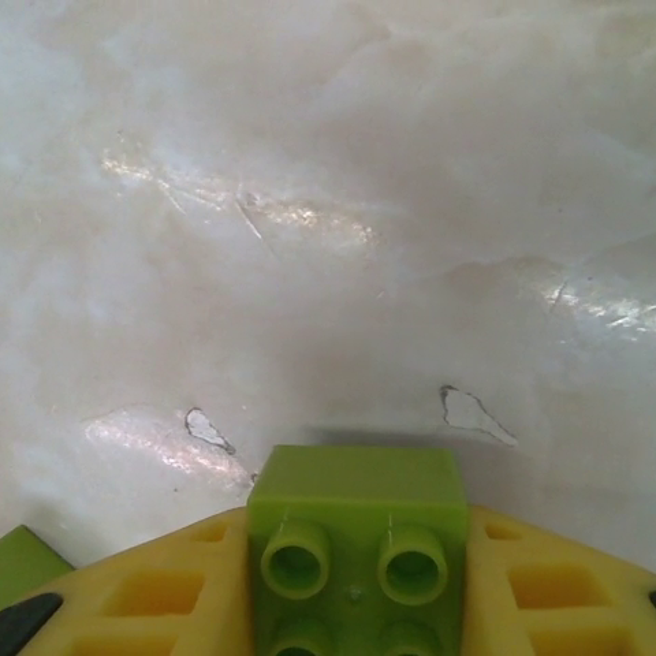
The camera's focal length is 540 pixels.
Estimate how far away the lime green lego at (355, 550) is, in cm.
7.8
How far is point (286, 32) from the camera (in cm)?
9.2
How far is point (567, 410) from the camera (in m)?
0.10
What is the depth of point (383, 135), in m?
0.09
